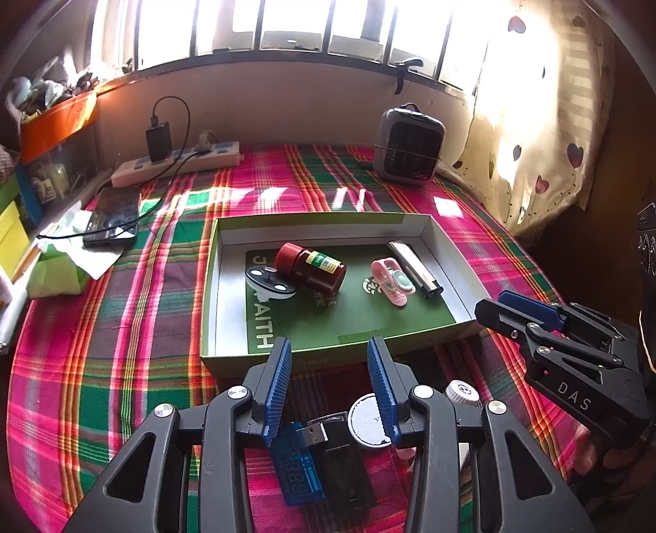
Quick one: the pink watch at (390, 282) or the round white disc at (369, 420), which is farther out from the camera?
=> The pink watch.
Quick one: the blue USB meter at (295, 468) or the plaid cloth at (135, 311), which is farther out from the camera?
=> The plaid cloth.
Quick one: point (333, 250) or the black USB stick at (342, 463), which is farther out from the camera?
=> Point (333, 250).
